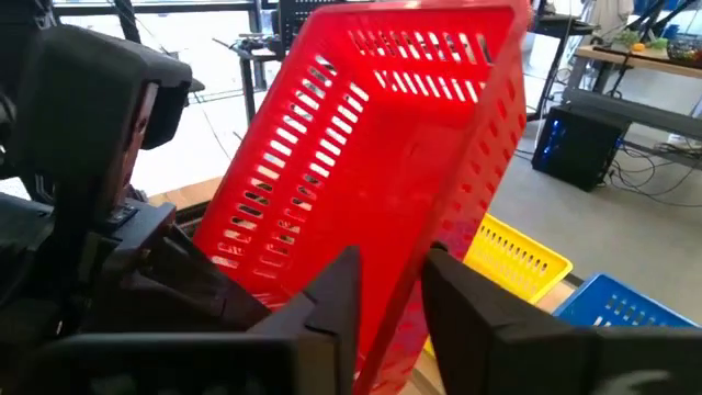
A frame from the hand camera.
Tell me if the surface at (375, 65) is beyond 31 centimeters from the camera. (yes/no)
No
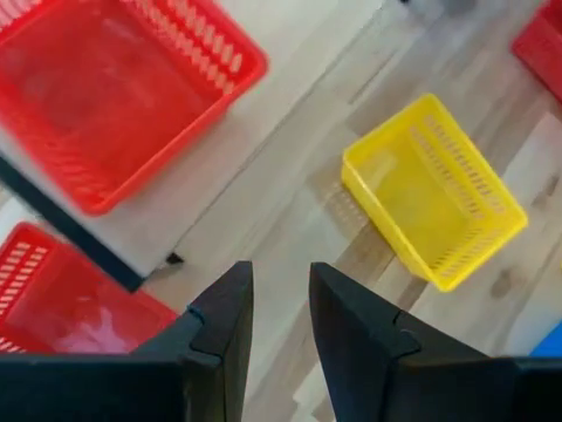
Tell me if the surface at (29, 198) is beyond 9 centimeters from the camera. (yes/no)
Yes
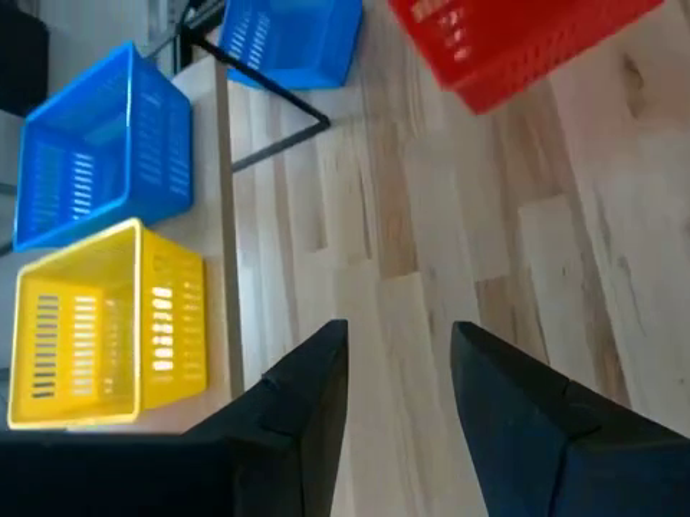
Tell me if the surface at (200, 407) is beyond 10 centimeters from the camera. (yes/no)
Yes
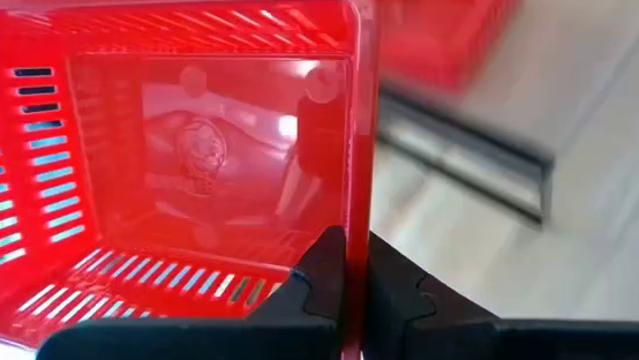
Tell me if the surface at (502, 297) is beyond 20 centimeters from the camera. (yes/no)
Yes
